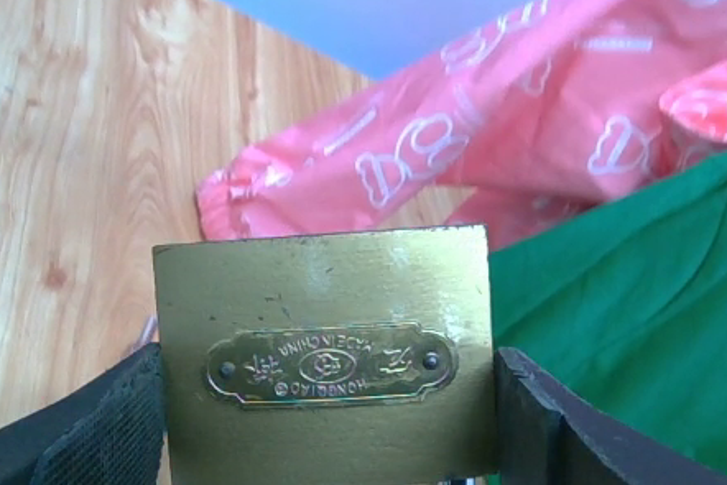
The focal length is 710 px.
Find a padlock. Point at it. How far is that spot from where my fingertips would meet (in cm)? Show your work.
Where the fingertips would meet: at (335, 366), depth ~ 14.9 cm
Padlock: at (328, 375), depth ~ 13.6 cm
Forward = object depth - fingertip depth = 13.6 - 14.9 = -1.3 cm
Right of the fingertips ~ -0.1 cm
Down from the fingertips ~ 0.0 cm
Total distance = sqrt(forward**2 + right**2 + down**2) = sqrt((-1.3)**2 + (-0.1)**2 + 0.0**2) = 1.3 cm
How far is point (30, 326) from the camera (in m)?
0.375
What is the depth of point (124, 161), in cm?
47.8
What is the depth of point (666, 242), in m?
0.338
